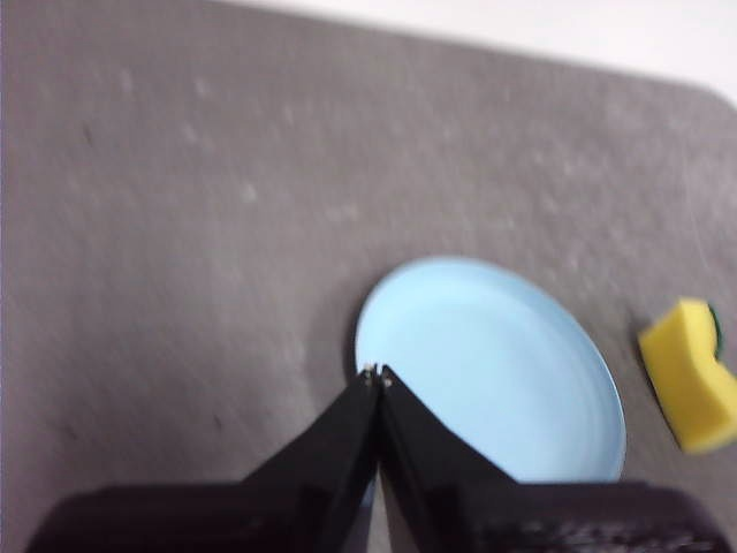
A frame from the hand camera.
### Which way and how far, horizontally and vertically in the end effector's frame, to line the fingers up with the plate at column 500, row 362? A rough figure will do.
Right by 95mm, down by 132mm.

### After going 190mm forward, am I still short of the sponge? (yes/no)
Yes.

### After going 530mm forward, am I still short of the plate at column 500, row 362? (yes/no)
No.

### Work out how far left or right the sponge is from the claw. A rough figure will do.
Right by 249mm.

